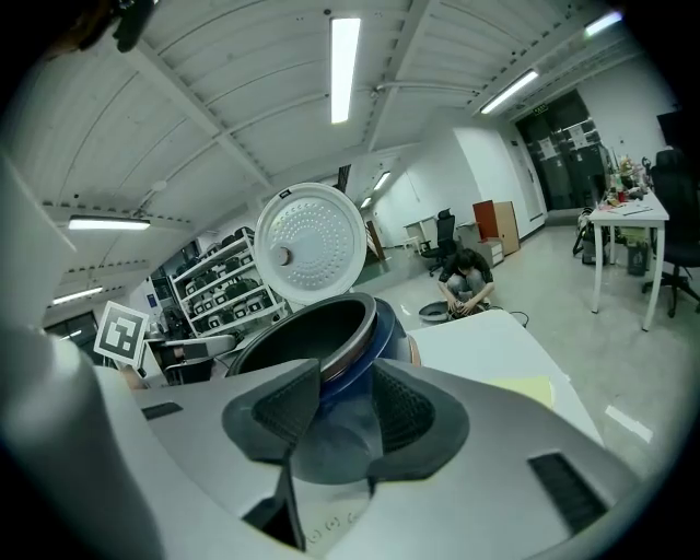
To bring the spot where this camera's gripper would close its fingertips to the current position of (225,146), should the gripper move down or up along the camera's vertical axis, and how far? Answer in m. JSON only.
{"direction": "up", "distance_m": 1.535}

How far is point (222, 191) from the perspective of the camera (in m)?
2.355

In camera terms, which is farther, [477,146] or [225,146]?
[477,146]

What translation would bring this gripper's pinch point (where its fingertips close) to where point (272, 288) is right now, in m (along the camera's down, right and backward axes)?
(-0.026, -0.171, -0.264)

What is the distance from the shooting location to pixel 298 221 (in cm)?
34.7

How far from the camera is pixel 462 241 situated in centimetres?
253.0

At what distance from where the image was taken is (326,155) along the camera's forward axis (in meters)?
2.698

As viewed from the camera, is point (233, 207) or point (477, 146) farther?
point (233, 207)

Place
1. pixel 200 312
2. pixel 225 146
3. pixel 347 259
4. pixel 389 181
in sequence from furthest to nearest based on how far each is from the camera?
pixel 389 181
pixel 200 312
pixel 225 146
pixel 347 259

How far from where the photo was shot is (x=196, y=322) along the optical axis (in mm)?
2618

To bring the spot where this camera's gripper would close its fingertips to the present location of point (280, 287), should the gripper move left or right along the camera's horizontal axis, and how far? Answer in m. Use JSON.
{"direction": "left", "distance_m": 0.152}

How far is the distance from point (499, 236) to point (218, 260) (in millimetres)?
4878

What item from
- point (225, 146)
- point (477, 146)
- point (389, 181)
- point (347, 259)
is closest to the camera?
point (347, 259)

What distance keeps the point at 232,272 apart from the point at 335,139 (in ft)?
9.536

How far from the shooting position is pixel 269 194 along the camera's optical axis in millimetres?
2739

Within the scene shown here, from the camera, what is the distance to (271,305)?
2.670 m

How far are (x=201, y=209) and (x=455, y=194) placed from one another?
4.851m

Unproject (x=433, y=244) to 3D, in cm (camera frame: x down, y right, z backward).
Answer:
(-63.6, 169.0, -302.0)

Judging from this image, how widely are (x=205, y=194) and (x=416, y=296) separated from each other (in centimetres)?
383.7

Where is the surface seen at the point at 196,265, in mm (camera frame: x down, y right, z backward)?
(-211, -2804, -2417)

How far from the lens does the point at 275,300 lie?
2.547 m

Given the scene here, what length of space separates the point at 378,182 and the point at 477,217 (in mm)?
2965

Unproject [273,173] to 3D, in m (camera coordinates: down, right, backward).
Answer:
(-1.919, -1.374, -2.627)

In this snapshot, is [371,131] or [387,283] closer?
[371,131]

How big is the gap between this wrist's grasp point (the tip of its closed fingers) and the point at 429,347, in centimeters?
37.9

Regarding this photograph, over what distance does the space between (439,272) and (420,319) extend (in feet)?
4.527

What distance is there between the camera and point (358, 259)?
33.0 cm
